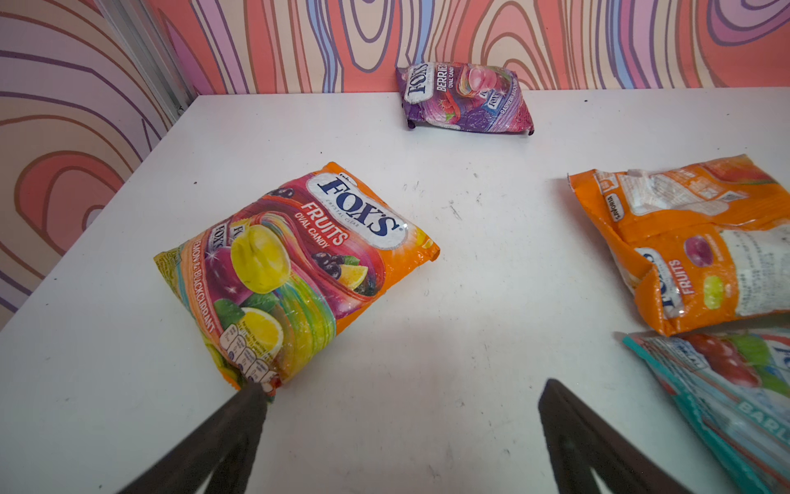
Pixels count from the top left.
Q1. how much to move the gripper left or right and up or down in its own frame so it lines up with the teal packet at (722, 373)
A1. 16.4 cm right and 2.9 cm down

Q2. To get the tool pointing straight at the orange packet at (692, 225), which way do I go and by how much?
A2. 18.5 cm right and 2.0 cm up

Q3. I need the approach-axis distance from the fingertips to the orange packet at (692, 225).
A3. 9.4 cm

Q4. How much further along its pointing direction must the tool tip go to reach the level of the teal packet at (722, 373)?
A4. 3.3 cm

